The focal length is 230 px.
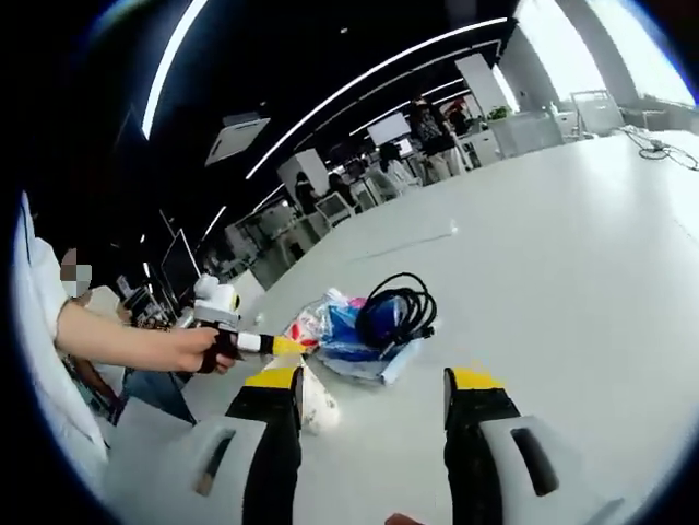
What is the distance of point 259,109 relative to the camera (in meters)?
2.624

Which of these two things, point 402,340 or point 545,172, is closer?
point 402,340

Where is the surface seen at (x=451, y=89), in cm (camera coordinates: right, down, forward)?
(202.9, -433.3, 403.6)

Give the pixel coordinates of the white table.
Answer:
(568,252)

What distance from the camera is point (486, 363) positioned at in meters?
0.188

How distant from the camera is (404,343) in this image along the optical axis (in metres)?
0.235

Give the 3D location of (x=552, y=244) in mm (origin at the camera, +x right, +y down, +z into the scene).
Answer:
(271, -35, 257)

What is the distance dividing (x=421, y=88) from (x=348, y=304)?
6.006 m

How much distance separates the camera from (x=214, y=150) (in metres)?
2.451

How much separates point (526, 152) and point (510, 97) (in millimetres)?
4266

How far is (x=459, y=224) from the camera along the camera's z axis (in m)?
0.476

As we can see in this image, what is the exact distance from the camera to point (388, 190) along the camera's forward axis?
9.034 feet

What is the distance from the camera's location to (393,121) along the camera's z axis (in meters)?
2.934

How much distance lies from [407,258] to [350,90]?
5.080 metres

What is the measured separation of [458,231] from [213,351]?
50.1cm

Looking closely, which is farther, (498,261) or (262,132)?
(262,132)

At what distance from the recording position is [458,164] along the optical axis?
2375 mm

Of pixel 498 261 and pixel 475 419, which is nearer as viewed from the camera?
pixel 475 419
